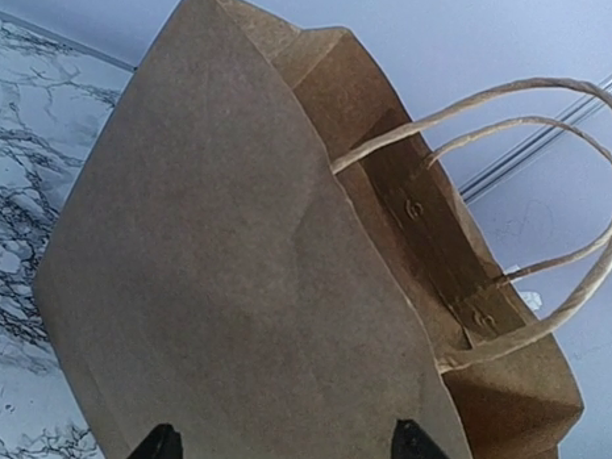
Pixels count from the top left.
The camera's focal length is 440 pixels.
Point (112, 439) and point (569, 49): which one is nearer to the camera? Point (112, 439)
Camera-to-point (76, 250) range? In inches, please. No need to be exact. 10 in
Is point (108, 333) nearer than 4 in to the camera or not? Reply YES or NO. NO
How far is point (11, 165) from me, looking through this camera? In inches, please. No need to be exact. 15 in
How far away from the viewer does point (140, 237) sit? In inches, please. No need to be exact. 8 in
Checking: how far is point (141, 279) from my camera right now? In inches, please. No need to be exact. 8 in
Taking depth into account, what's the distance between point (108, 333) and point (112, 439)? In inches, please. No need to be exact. 4 in
